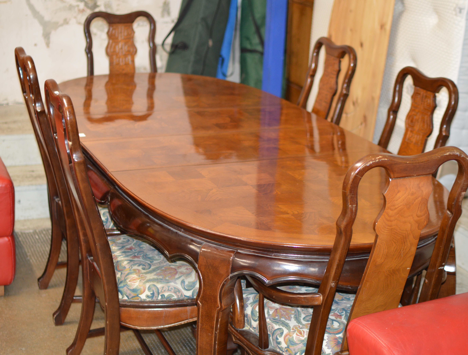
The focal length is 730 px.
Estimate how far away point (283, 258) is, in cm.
225.5
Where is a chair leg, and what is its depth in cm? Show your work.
Location: (69, 279)
Opposite edges: (60, 324), (75, 232)
Span in the image = √((75 − 60)² + (324 − 232)²) = 93 px
Real span ≈ 39.0 cm
Depth = focal length × real span / span in the image = 730 × 39.0 / 93 = 306.1 cm
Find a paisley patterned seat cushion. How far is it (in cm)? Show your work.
Location: (150, 272)
Opposite edges: (112, 253), (196, 294)
Span in the image = √((196 − 112)² + (294 − 253)²) = 93 px
Real span ≈ 33.3 cm
Depth = focal length × real span / span in the image = 730 × 33.3 / 93 = 261.4 cm
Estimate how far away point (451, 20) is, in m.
3.51
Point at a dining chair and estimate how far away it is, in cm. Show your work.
Location: (55, 191)
Opposite edges: (20, 47), (76, 301)
Span in the image = √((76 − 20)² + (301 − 47)²) = 260 px
Real span ≈ 107.5 cm
Depth = focal length × real span / span in the image = 730 × 107.5 / 260 = 301.8 cm
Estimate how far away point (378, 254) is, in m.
2.13
